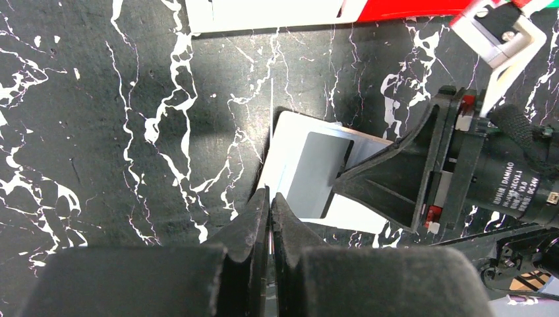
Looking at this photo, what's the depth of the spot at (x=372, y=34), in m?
0.248 metres
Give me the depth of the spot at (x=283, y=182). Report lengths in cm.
26.0 centimetres
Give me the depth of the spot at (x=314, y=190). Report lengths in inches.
10.7 inches
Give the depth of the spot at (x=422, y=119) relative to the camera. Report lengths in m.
0.187 metres
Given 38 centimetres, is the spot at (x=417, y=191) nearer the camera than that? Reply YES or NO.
YES
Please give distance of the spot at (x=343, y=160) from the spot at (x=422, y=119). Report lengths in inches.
3.7 inches
